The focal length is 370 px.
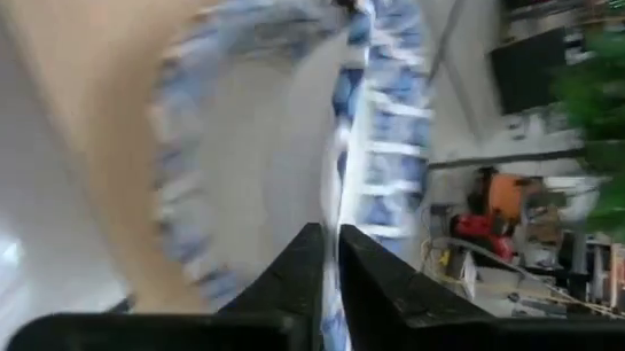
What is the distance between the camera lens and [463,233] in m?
2.516

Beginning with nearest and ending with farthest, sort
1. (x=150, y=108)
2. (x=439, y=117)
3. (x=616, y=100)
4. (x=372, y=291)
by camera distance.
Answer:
1. (x=372, y=291)
2. (x=150, y=108)
3. (x=616, y=100)
4. (x=439, y=117)

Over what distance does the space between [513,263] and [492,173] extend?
25.81 inches

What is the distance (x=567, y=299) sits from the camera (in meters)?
2.292

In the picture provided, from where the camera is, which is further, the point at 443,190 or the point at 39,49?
the point at 443,190

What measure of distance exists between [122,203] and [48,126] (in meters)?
0.172

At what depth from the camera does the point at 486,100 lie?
3068 millimetres

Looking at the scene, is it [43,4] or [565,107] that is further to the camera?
[565,107]

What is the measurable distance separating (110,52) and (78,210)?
7.39 inches

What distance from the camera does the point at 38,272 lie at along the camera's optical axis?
0.268 metres

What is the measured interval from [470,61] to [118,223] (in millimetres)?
3026

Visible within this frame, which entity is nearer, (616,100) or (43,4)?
(43,4)

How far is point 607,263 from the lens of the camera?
7.613 feet

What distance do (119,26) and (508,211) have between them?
2.907 meters

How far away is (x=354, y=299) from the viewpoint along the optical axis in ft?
0.270

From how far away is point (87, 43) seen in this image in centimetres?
15.4

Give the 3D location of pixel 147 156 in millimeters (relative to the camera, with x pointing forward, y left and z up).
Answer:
(177, 81, 9)

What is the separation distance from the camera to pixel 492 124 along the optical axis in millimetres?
3193

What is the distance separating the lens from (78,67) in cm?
15.1

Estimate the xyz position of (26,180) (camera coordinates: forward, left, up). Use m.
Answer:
(0.266, 0.215, -0.004)

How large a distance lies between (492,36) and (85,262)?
3592 mm

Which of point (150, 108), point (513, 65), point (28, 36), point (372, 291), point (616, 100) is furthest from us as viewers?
point (513, 65)

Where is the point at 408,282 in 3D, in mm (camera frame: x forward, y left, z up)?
(70, -18, -20)
